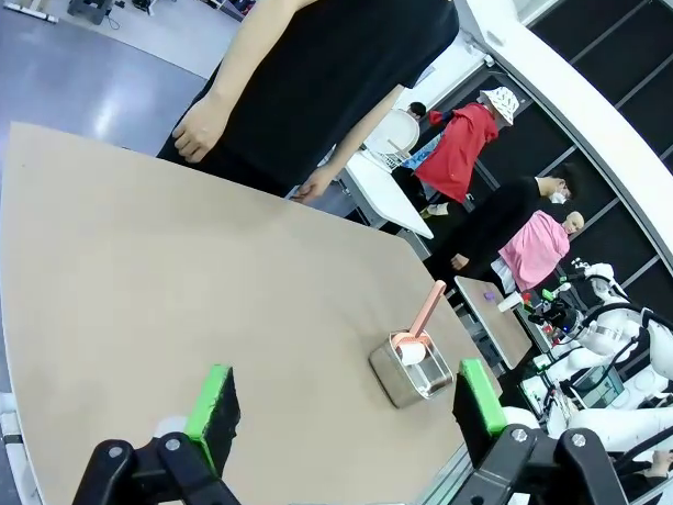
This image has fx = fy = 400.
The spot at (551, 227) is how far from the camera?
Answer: Roughly 290.9 centimetres from the viewpoint.
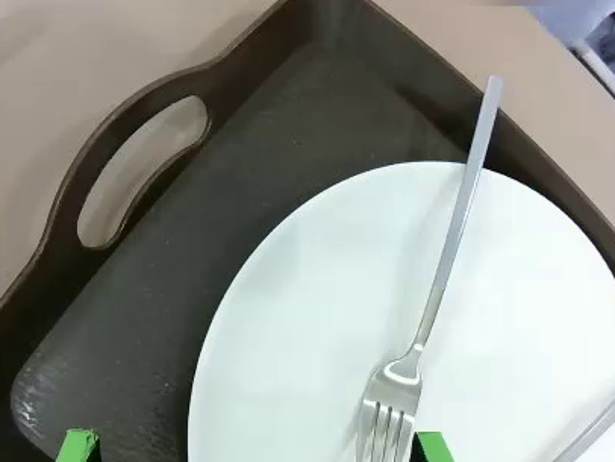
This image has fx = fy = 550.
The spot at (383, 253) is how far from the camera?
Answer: Roughly 26.2 centimetres from the viewpoint.
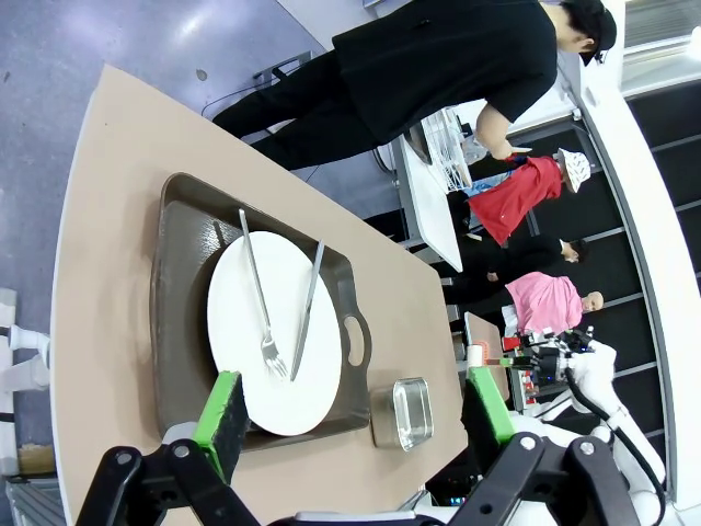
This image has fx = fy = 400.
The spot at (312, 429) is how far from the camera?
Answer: Roughly 47.3 centimetres from the viewpoint.
